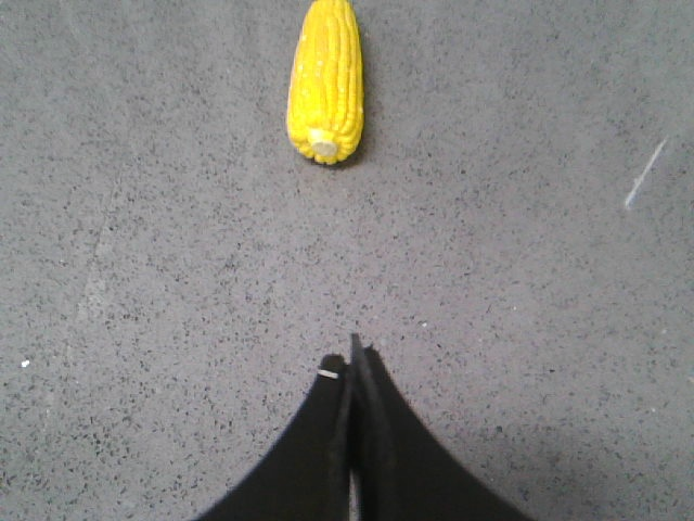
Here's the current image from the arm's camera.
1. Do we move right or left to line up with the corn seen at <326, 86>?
I'd say left.
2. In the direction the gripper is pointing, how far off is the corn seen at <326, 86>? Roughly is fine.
About 0.27 metres, forward only.
